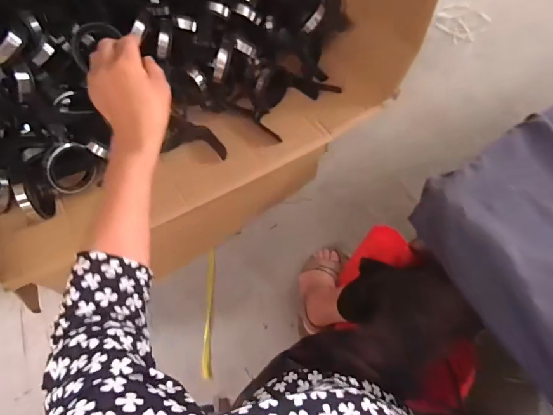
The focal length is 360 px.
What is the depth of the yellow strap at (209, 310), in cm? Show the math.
Endpoints: (210, 251), (206, 380)
Physical span: about 31.2 cm
Span in pixels = sqrt((210 - 206)^2 + (380 - 251)^2) = 129 px
Depth = focal length * physical span / span in pixels = 360 * 31.2 / 129 = 87.1 cm
